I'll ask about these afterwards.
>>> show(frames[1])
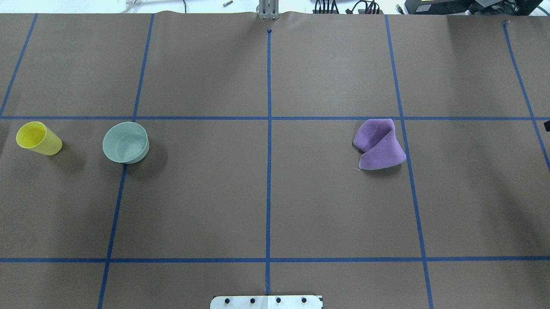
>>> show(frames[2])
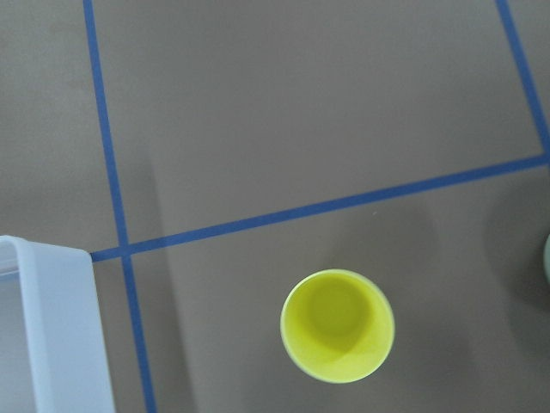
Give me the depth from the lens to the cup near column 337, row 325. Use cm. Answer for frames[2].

34.0

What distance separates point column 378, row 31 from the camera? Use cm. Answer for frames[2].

35.5

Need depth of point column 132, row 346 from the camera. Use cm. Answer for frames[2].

37.2

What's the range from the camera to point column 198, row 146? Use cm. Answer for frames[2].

37.4

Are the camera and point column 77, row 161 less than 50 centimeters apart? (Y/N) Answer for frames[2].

Y

